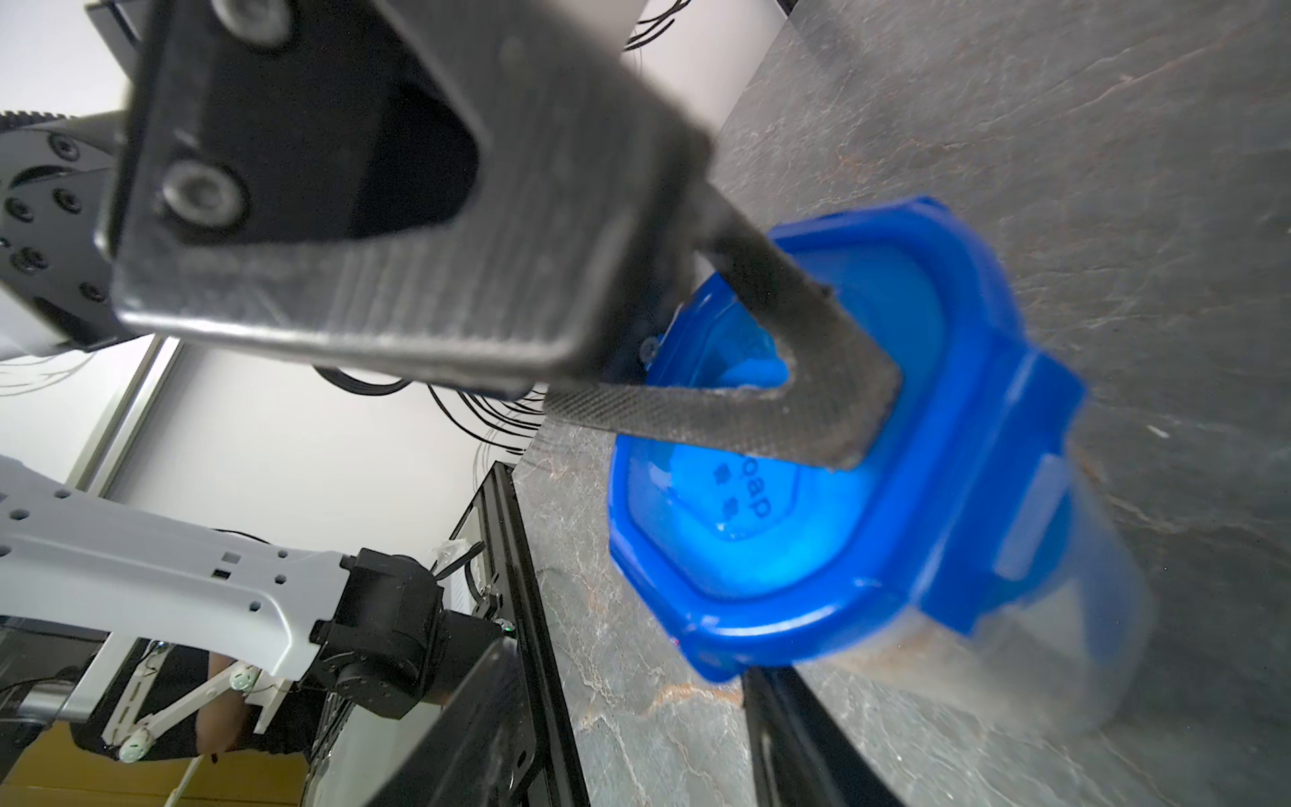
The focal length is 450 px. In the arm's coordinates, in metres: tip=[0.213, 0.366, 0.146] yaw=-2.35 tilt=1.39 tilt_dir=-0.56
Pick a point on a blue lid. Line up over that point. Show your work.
Blue lid: at (773, 559)
Where the gripper would land: (933, 764)
Offset right in the picture ≈ 0.042 m (measured parallel to the ground, though from here the point appears left of the landing spot)
Offset up in the picture ≈ 0.000 m
Picture right, in the arm's axes = (cos(yaw), sin(yaw)) = (cos(-2.35), sin(-2.35)) = (-0.703, -0.711)
Picture up, in the arm's axes = (-sin(yaw), cos(yaw)) = (0.711, -0.703)
Move = offset right * picture right + offset up * picture up = 0.042 * (-0.703, -0.711) + 0.000 * (0.711, -0.703) = (-0.030, -0.030) m
Goal = tip + move = (0.213, 0.366) + (-0.030, -0.030) = (0.183, 0.336) m
Distance to move = sqrt((-0.030)^2 + (-0.030)^2) = 0.042 m
Lined up before moving (within 0.02 m)? 0.042 >= 0.02, so no
